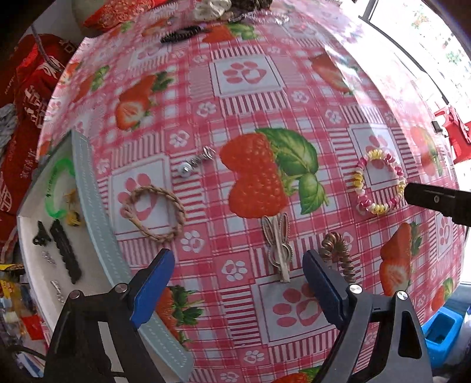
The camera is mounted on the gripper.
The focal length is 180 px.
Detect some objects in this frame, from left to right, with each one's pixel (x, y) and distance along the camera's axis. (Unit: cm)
1. brown braided bracelet: [128, 209], 14.8 cm
2. silver hair clip: [185, 169], 14.7 cm
3. silver hair clip: [275, 230], 13.9 cm
4. brown spiral hair tie: [333, 243], 12.8 cm
5. pink yellow beaded bracelet: [377, 209], 13.3 cm

